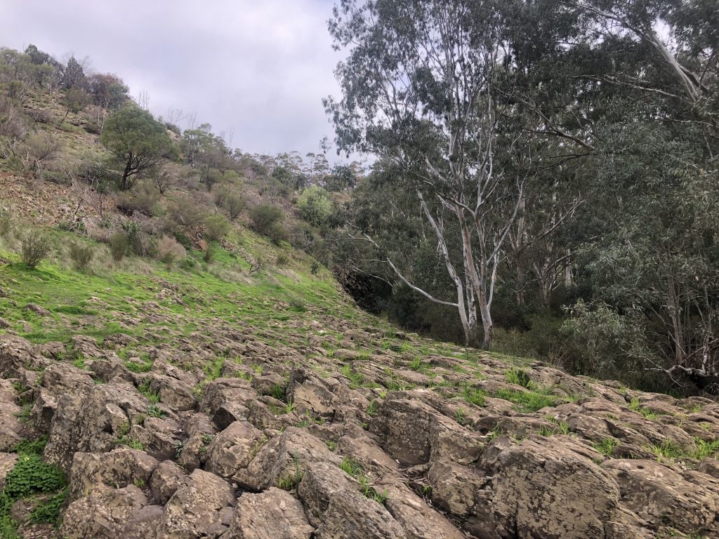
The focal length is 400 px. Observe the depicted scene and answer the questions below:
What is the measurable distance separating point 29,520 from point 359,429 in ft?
10.8

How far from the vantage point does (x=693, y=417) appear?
18.3ft

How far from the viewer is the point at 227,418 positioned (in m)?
5.04

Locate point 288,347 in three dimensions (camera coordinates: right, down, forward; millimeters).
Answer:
(-1818, 1997, 10219)

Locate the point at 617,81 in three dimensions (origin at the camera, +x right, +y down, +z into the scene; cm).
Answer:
(971, -707, 1507)

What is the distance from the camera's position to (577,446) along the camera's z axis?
4.09 meters

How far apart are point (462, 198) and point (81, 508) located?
15557 mm

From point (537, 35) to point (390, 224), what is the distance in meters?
11.6

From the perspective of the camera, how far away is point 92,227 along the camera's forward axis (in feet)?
60.4

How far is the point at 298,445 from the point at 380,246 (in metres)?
20.6

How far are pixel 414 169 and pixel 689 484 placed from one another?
1582 cm

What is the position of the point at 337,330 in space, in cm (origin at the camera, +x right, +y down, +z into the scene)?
(-85, 232, 1533)

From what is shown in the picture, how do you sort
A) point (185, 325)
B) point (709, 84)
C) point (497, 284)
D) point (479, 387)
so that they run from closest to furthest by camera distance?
point (479, 387) → point (185, 325) → point (709, 84) → point (497, 284)

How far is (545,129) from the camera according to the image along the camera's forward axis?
18.9 meters

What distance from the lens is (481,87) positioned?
56.2 feet

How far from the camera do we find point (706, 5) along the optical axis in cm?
1270

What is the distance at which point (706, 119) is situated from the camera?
12266 millimetres

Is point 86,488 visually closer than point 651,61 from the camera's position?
Yes

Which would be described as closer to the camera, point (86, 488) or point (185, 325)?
point (86, 488)

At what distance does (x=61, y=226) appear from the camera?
17344mm

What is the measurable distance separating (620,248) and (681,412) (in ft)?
21.7

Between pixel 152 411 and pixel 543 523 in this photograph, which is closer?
pixel 543 523

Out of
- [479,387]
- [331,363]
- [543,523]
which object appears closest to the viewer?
[543,523]
